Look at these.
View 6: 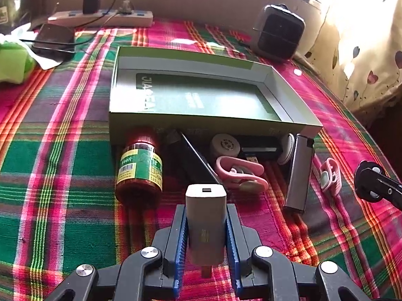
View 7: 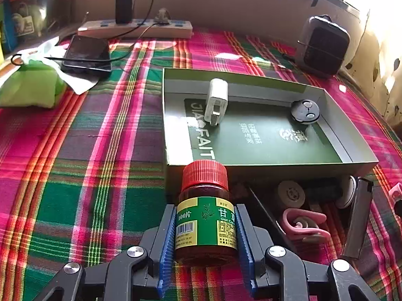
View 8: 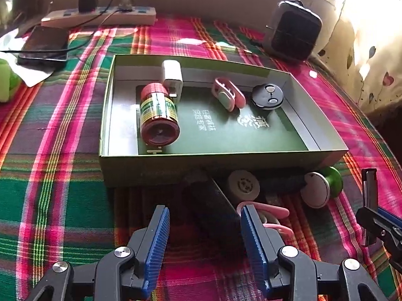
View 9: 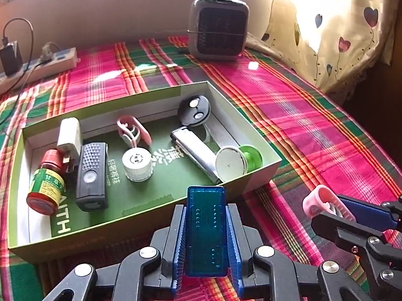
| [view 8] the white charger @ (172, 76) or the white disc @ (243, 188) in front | the white disc |
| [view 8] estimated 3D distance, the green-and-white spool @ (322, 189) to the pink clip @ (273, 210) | 5.4 centimetres |
